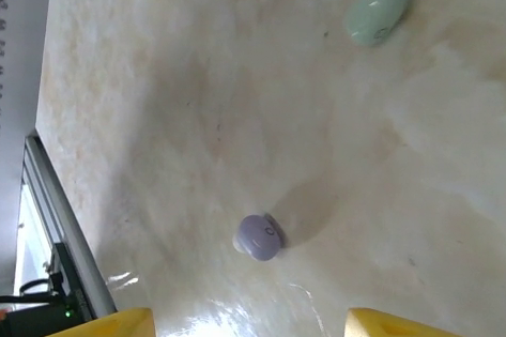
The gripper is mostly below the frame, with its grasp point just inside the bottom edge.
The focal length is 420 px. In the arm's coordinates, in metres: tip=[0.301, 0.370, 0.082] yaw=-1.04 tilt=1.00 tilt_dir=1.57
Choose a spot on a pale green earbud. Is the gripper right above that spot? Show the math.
Pale green earbud: at (373, 15)
Spot straight below the gripper: (420, 274)
Error right in the image ≈ -0.007 m
Error up in the image ≈ 0.082 m
Image right, in the arm's axes = (cos(yaw), sin(yaw)) = (cos(-1.04), sin(-1.04)) = (0.506, -0.862)
Image up, in the arm's axes = (-sin(yaw), cos(yaw)) = (0.862, 0.506)
Move = error right × image right + error up × image up = -0.007 × (0.506, -0.862) + 0.082 × (0.862, 0.506) = (0.067, 0.048) m
Target = tip + move = (0.301, 0.370) + (0.067, 0.048) = (0.368, 0.418) m
Distance to move = √(0.067² + 0.048²) = 0.082 m
Lined up (within 0.02 m)? 0.082 ≥ 0.02, so no
